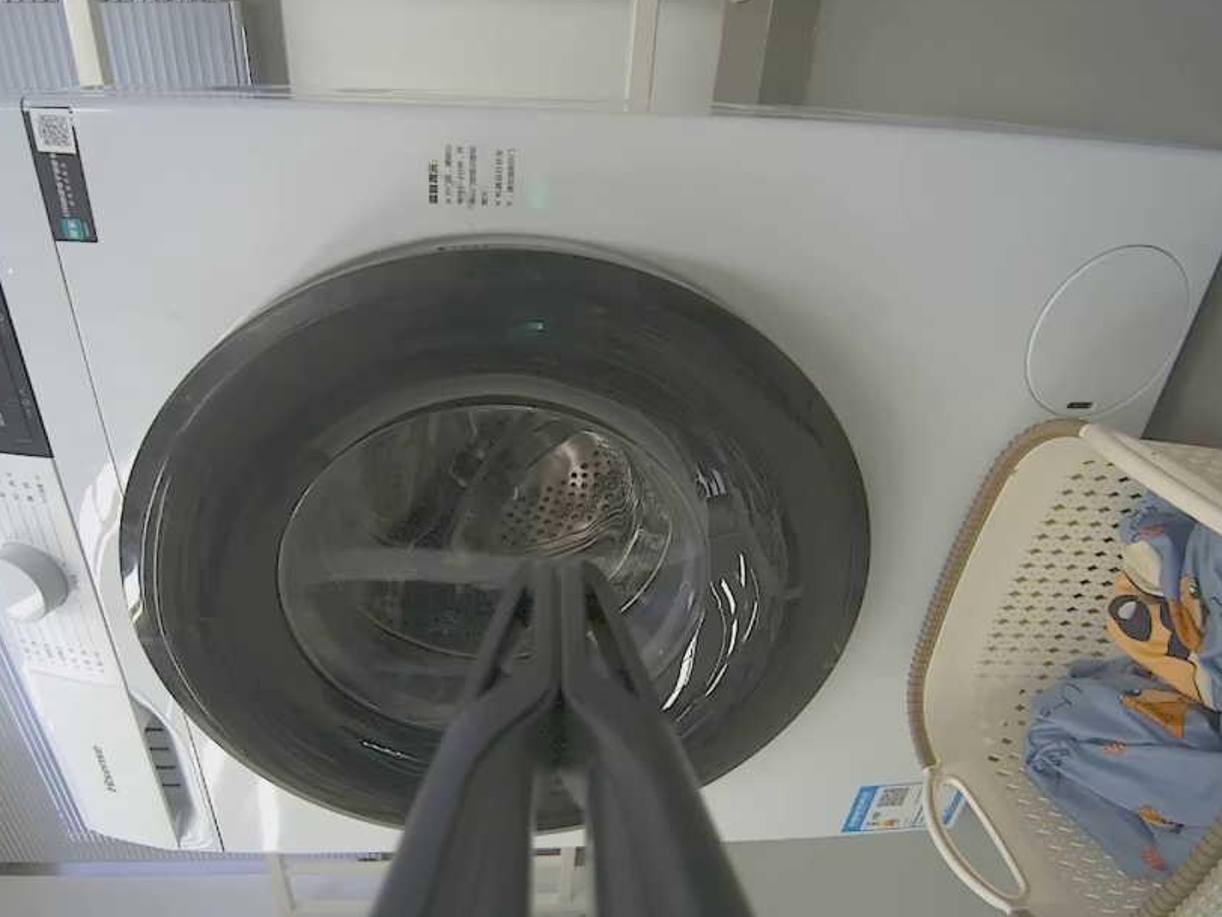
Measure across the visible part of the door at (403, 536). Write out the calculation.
True span ≈ 42.7 cm
Opposite edges: (135, 575), (858, 470)
Span in the image = sqrt((858 - 135)^2 + (575 - 470)^2) = 731 px
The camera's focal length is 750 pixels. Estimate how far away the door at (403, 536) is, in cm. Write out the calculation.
Depth = focal length * true span / span in the image = 750 * 42.7 / 731 = 43.8 cm
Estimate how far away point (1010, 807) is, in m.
0.495
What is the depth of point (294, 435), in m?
0.407
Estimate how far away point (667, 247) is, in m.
0.406
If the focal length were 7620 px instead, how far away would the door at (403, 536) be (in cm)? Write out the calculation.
Depth = focal length * true span / span in the image = 7620 * 42.7 / 731 = 445.1 cm
